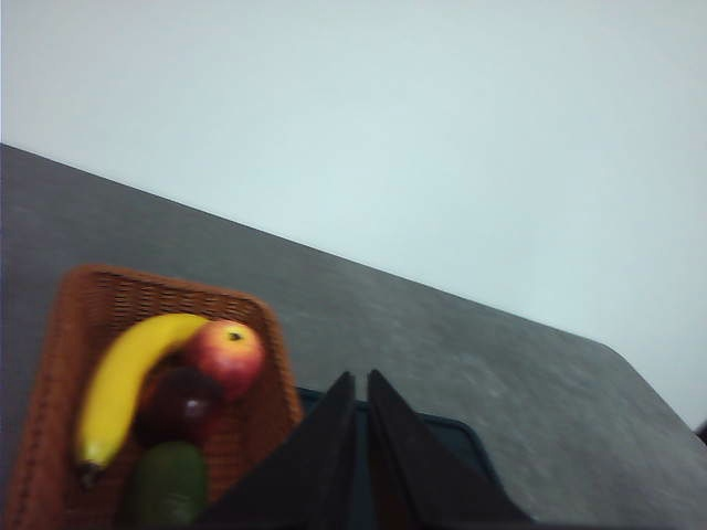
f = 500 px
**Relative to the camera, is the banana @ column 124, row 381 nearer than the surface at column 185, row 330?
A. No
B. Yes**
B.

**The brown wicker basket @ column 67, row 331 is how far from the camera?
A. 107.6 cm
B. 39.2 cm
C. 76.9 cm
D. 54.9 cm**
B.

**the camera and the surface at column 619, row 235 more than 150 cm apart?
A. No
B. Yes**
A.

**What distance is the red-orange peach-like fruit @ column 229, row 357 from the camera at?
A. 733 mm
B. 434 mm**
B.

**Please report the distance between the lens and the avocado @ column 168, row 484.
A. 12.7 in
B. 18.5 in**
A.

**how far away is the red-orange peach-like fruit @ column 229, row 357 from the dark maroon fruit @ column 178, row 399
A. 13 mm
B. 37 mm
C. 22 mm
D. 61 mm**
D.

